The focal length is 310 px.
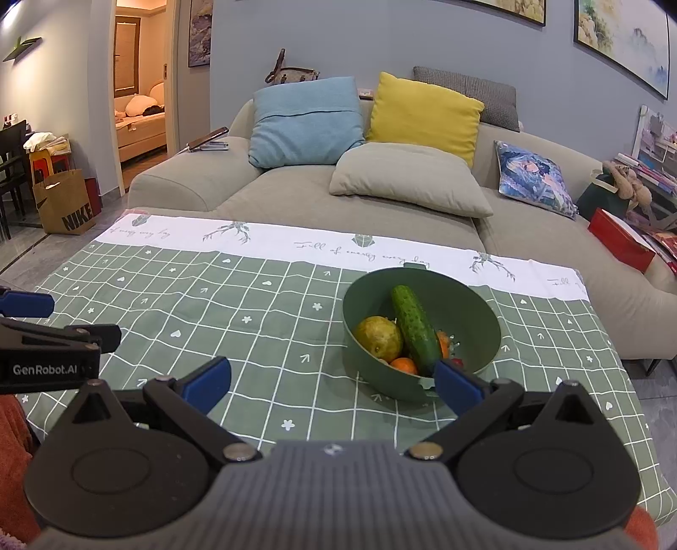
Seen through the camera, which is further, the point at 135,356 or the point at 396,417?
the point at 135,356

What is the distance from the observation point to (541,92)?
107.6 centimetres

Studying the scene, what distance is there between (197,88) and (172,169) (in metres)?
2.093

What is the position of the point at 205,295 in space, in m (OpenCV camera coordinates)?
(-0.203, 0.017, 0.473)

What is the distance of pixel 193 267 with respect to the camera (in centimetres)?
54.1

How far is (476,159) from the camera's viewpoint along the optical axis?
1149 mm

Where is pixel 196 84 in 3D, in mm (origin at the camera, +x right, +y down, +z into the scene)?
(-1233, -1787, 2211)

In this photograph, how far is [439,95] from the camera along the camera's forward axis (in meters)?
1.040

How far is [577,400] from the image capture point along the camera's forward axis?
64mm

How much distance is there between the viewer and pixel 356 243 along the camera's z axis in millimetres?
654

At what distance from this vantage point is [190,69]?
211.9 cm

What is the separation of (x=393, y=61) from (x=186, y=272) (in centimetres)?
132.0

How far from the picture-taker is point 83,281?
48.0 cm

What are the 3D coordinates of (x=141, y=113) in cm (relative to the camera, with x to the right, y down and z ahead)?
(-270.4, -240.8, 333.3)

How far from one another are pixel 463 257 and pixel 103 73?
97.48 inches

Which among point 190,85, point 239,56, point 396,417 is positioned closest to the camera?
point 396,417

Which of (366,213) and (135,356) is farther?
(366,213)

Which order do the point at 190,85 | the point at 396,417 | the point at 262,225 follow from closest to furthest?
the point at 396,417, the point at 262,225, the point at 190,85

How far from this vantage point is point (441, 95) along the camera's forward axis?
1.039 meters

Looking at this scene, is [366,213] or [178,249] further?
[366,213]

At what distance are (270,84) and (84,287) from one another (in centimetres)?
123.2

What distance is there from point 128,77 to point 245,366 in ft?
17.790

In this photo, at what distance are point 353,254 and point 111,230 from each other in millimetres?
609
